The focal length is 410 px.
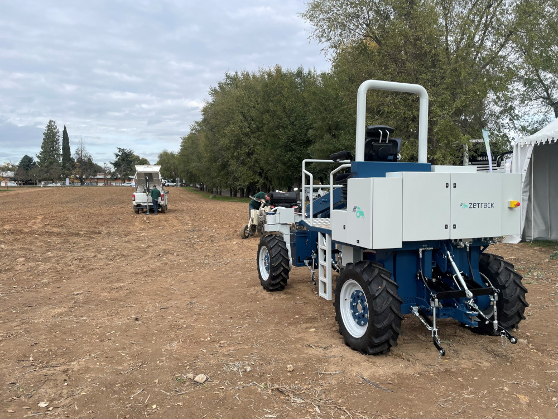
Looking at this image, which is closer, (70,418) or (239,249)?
(70,418)

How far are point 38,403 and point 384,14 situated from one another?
63.7 feet

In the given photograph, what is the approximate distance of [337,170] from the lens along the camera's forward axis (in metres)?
5.29

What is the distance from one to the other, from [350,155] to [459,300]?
6.94ft

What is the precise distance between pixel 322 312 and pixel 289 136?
96.1 ft

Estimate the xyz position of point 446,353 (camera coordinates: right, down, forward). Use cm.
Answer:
(188, 162, 461)

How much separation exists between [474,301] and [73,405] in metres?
4.11

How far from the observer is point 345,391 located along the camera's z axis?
3.75 metres

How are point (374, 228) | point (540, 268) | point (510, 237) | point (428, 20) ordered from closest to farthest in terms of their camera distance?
point (374, 228) → point (540, 268) → point (510, 237) → point (428, 20)

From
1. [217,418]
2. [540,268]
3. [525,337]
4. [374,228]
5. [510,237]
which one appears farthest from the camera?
[510,237]

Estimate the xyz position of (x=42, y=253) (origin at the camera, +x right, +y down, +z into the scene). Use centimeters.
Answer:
(-650, 120, 1124)

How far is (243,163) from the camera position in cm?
3791

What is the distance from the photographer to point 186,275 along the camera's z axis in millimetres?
8914

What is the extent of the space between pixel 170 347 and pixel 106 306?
227cm

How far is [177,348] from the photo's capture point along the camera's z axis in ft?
15.7

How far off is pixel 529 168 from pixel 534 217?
1526mm

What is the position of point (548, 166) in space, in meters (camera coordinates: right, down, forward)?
(7.98, -1.28, 12.14)

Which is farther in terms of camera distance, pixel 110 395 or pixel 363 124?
pixel 363 124

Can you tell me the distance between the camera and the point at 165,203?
24.3m

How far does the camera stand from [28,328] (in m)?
5.51

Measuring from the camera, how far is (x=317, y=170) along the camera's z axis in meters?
30.3

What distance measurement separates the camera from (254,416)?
3.38 meters

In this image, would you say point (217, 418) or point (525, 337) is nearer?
point (217, 418)
